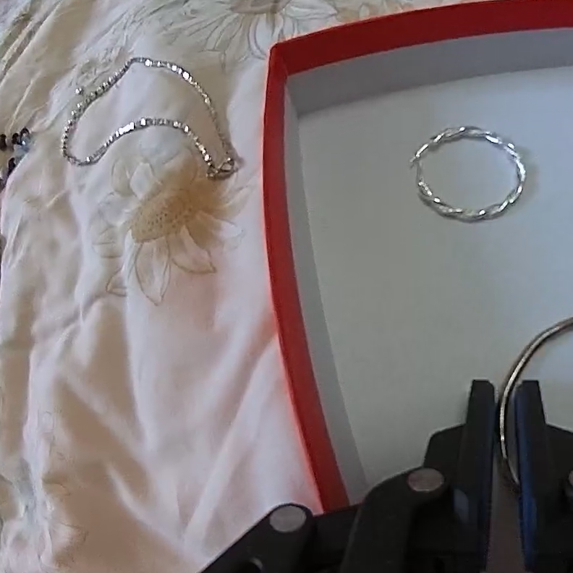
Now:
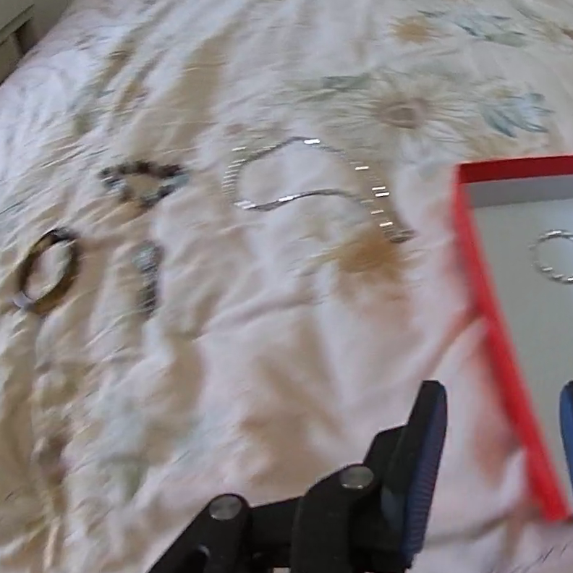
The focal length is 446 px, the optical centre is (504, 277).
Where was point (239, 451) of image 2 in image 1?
[49, 512]
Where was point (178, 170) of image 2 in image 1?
[27, 135]
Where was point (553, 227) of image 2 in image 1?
[454, 123]
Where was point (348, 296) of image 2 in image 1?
[144, 277]
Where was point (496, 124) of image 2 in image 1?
out of view
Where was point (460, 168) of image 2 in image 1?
[283, 47]
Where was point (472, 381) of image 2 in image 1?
[293, 419]
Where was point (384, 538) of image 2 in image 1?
on the gripper
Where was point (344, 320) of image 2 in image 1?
[139, 315]
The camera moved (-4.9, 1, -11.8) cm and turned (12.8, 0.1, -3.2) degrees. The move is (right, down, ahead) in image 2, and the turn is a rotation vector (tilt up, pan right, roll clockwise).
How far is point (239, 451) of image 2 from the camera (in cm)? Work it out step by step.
Same point in image 1: (49, 512)
Lens distortion: too large to triangulate
Depth ≈ 17.8 cm
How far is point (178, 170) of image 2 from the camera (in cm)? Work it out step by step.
Same point in image 1: (27, 135)
Lens distortion: too large to triangulate
Depth ≈ 29.0 cm
